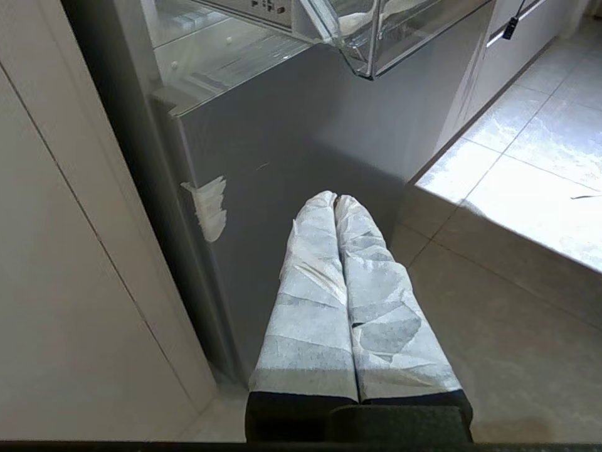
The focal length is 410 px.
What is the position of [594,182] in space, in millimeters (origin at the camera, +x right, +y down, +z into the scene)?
(1050, -156, 1464)

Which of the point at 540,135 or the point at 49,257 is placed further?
the point at 540,135

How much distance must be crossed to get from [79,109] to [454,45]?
1003 millimetres

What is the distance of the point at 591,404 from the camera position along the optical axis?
3.121 feet

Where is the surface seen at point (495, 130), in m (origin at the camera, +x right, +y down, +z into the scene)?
(0.790, -0.392, 1.675)

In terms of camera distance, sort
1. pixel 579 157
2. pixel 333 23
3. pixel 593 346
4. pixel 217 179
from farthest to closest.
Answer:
pixel 579 157, pixel 593 346, pixel 217 179, pixel 333 23

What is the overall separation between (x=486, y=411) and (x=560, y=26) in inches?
82.52

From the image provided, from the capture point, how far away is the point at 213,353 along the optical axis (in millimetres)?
814

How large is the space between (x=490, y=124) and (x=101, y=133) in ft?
5.417

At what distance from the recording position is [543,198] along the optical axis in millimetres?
1411

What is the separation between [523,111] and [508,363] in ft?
3.945

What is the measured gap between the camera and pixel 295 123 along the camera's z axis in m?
0.537

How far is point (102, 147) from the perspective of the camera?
16.44 inches

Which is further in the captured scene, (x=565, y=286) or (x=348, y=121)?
(x=565, y=286)

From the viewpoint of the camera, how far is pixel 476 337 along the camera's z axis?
3.509ft

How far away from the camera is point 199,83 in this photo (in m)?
0.423

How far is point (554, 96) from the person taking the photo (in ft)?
6.035

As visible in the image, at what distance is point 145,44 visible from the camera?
1.268 feet

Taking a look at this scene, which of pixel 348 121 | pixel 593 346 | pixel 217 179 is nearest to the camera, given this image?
pixel 217 179

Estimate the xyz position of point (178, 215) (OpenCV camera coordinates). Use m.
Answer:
(-0.154, -0.013, 0.507)

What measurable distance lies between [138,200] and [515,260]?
1.131 meters

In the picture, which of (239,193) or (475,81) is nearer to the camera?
(239,193)

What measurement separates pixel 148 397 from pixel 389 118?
0.669m
